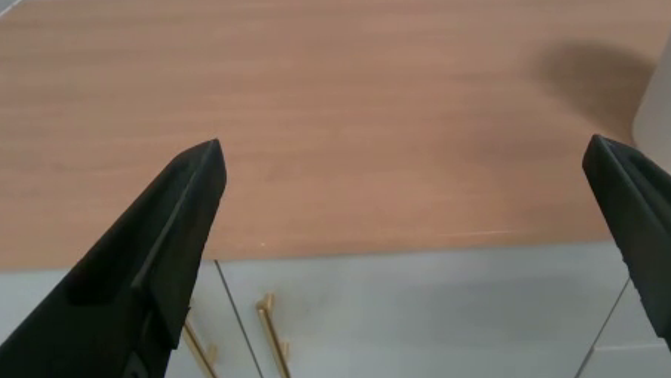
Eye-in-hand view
lens-to-surface at (344, 42) distance = 67 cm
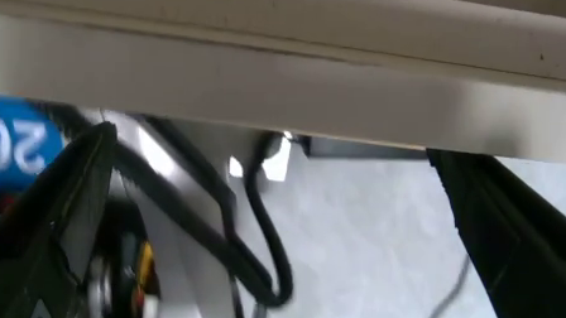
lens-to-surface at (162, 299) distance = 45 cm
